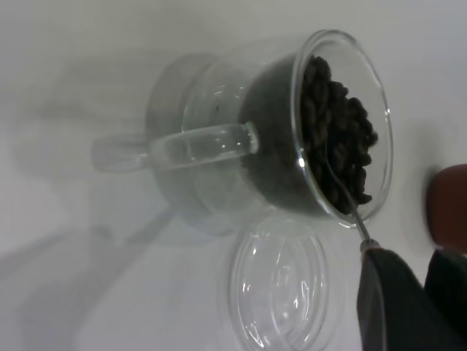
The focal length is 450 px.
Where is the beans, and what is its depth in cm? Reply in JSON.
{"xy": [338, 139], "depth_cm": 21.3}
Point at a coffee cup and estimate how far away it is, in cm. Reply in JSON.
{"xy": [240, 139], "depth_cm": 17.9}
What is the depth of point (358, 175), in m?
0.217
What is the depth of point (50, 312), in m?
0.180
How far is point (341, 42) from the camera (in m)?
0.211
